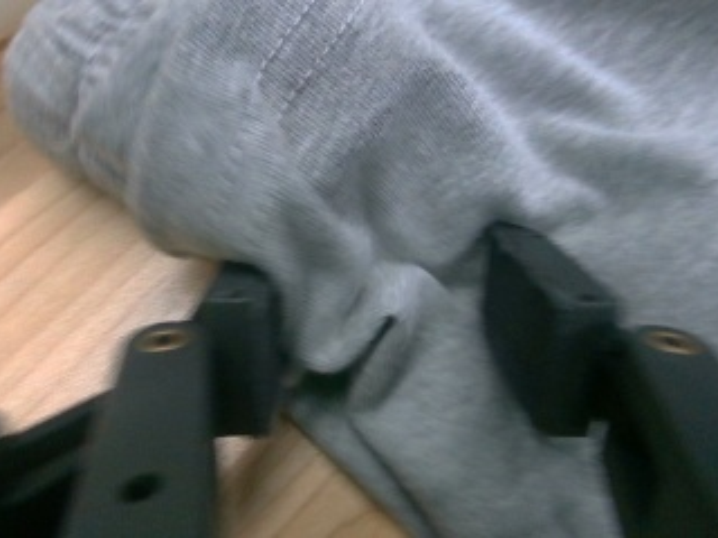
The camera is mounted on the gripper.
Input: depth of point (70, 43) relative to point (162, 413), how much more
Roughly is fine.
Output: 1 in behind.
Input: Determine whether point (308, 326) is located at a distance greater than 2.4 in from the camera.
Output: Yes.
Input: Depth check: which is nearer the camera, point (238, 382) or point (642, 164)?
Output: The closer one is point (238, 382).
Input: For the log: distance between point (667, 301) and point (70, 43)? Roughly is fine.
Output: Around 5 in.
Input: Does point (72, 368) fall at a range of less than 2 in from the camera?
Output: No.
